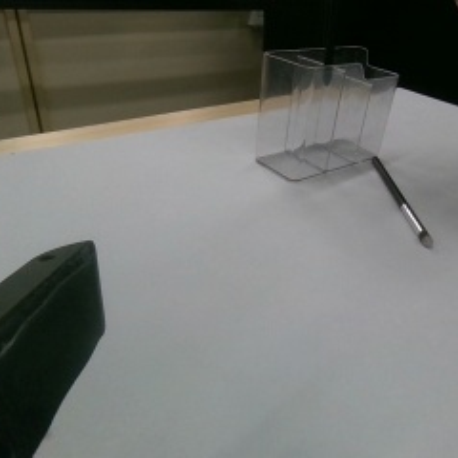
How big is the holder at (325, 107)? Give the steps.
Real size ≈ 11.7 cm
Edge pixels: (320, 175), (331, 53)
Size in the image = sqrt((331 - 320)^2 + (175 - 53)^2) = 122 px
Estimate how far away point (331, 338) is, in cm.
22.1
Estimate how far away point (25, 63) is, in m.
1.28
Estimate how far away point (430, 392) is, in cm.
19.8
